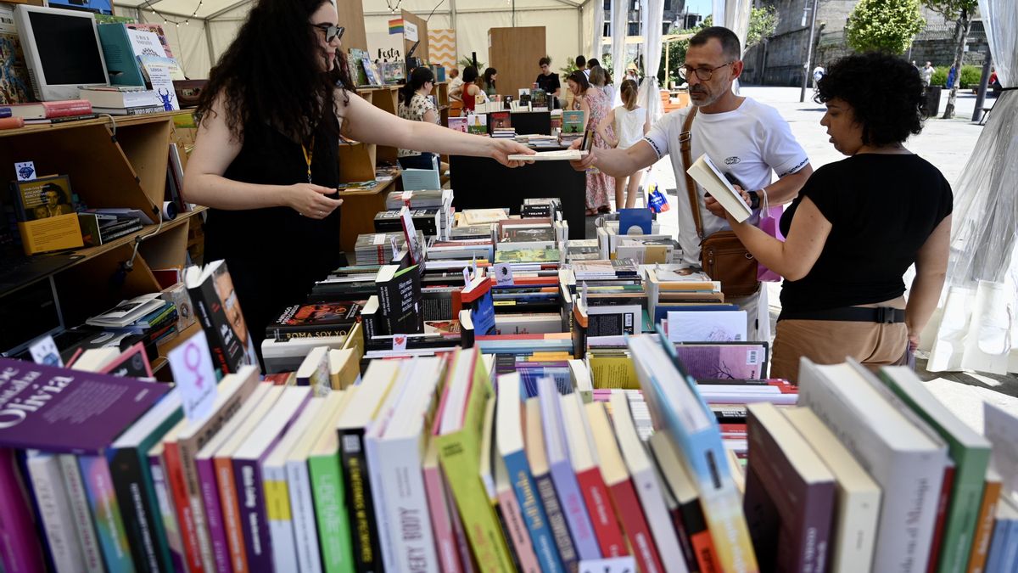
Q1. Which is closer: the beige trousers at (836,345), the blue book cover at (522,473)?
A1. the blue book cover

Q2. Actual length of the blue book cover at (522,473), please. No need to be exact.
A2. 21 cm

